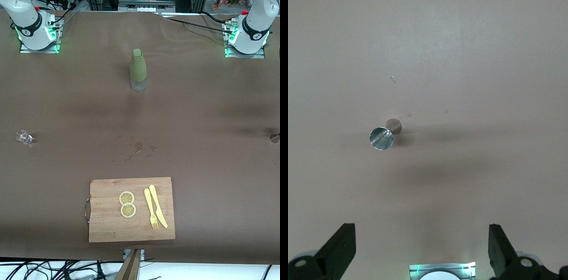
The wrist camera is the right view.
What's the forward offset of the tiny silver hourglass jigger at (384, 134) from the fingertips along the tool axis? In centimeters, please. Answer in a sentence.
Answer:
In the gripper's forward direction, the gap from the tips to the tiny silver hourglass jigger at (384, 134) measures 29.8 centimeters.
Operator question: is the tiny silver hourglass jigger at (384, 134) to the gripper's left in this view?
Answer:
yes
